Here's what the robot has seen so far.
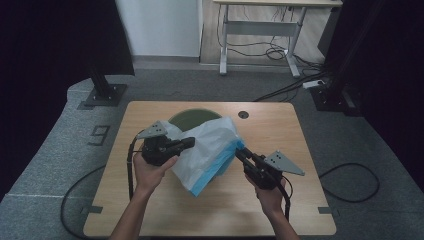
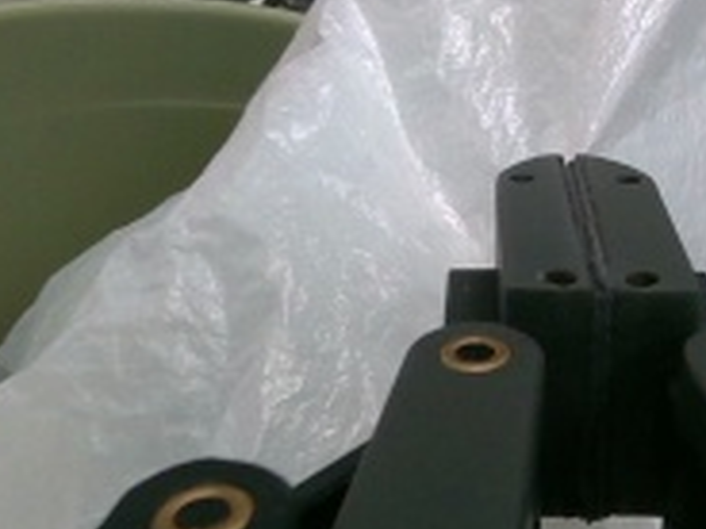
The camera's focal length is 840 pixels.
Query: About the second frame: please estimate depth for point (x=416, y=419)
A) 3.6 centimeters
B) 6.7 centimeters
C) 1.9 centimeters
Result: B
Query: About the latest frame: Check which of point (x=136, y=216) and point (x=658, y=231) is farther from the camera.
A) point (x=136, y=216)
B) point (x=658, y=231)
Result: A
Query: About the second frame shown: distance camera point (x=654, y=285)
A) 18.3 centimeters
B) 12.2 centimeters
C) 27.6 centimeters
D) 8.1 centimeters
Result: D
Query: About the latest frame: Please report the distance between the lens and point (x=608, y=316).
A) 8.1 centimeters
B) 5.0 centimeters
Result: A
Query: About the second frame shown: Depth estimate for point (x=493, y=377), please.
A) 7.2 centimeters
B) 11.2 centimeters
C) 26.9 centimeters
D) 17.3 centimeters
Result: A
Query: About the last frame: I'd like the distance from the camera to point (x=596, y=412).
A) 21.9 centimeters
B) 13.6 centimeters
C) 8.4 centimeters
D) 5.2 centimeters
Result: C
